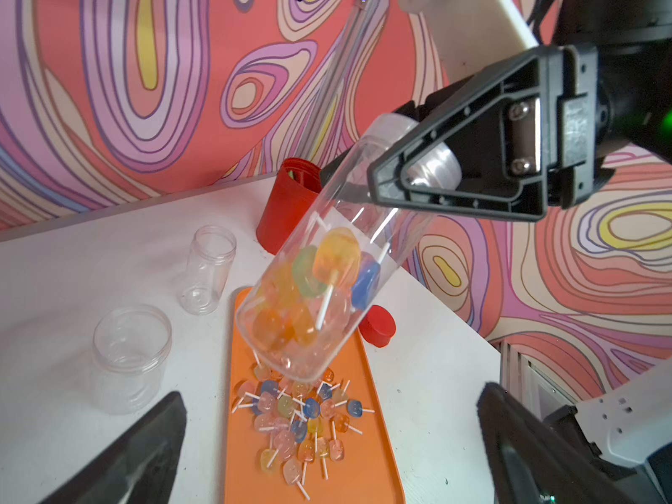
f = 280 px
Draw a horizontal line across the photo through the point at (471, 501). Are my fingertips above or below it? above
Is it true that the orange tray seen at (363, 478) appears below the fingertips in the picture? yes
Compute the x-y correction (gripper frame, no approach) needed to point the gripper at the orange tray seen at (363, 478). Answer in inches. right by 2.1 and down by 12.3
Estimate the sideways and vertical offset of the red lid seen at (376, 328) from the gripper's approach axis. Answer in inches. right by 4.0 and down by 10.3
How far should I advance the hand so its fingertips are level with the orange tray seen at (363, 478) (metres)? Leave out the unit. 0.129
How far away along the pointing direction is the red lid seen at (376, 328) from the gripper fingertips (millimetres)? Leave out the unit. 328
